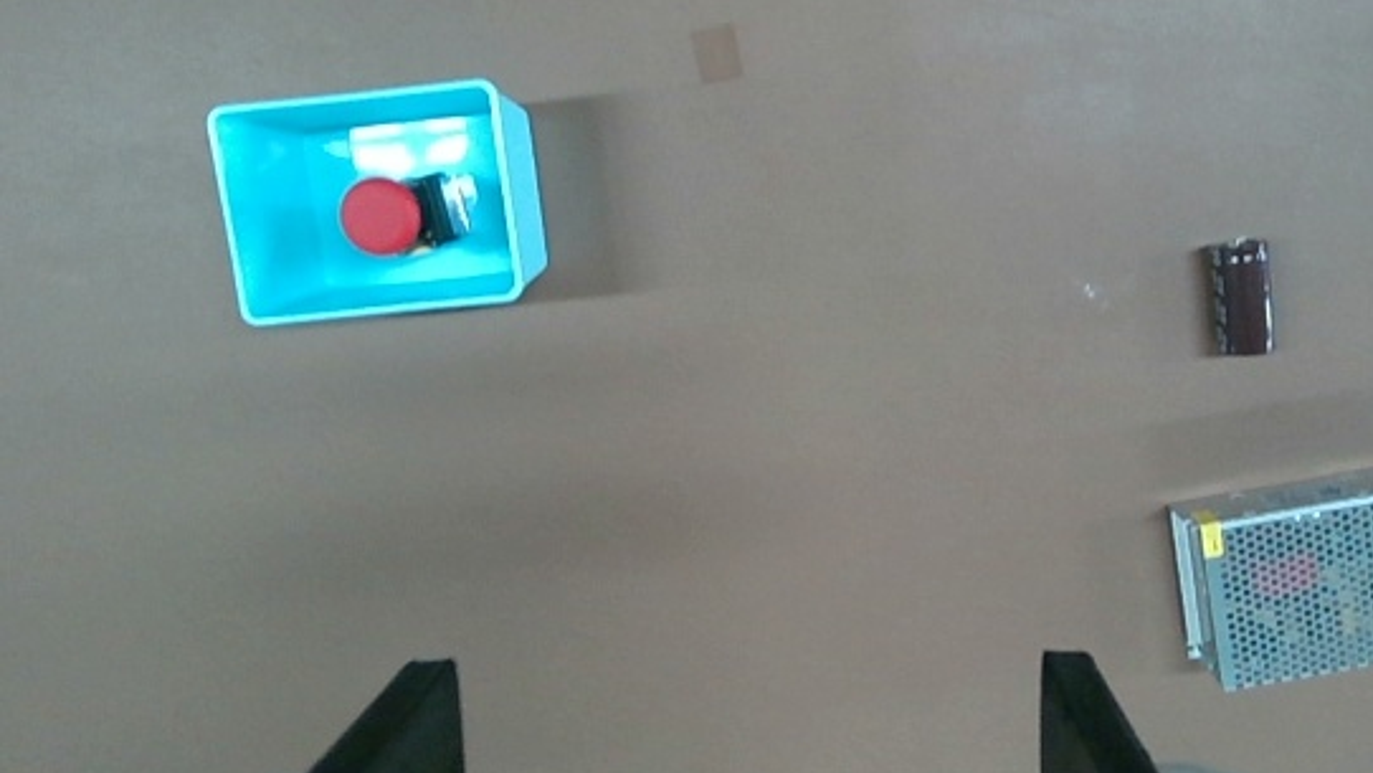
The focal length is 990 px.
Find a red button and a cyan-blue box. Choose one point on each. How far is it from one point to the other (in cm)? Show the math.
Red button: at (381, 214), depth ≈ 47.5 cm
Cyan-blue box: at (290, 158), depth ≈ 53.2 cm
Gap across the image ≈ 8.4 cm
Depth gap = 53.2 - 47.5 = 5.7 cm
Straight-line distance = sqrt(gap across the image^2 + depth gap^2) = sqrt(8.4^2 + 5.7^2) = 10.2 cm
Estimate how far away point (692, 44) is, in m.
0.54
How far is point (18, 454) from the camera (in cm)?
57.4
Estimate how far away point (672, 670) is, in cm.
59.0
